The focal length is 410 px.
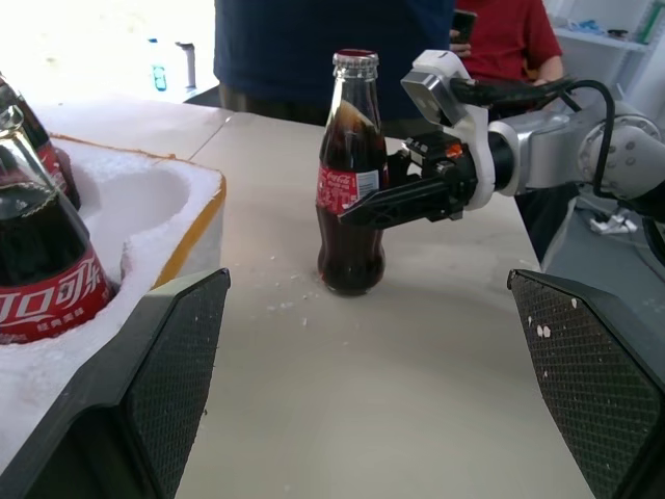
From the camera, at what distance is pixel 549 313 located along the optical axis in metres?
0.086

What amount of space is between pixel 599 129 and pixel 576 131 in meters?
0.017

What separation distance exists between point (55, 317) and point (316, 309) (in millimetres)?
189

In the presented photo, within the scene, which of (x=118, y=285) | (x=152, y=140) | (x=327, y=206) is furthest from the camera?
(x=152, y=140)

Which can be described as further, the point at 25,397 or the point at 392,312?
the point at 392,312

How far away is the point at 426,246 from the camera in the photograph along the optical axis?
410 millimetres

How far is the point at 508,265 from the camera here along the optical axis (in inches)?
15.87

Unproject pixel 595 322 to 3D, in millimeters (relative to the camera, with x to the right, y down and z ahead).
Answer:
(46, 13, 71)

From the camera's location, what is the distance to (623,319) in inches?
2.77

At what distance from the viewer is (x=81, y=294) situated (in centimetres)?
18.0

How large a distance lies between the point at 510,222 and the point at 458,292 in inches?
6.33

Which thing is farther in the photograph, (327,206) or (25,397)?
(327,206)

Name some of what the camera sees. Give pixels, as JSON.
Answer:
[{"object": "person", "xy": [311, 52]}]

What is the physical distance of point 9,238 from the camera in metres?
0.152

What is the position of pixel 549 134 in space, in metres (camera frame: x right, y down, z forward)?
(0.158, -0.085, 0.296)

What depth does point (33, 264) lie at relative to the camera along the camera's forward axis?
0.527 ft

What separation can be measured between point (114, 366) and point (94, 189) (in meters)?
0.247

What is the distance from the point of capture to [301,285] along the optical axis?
0.348 meters
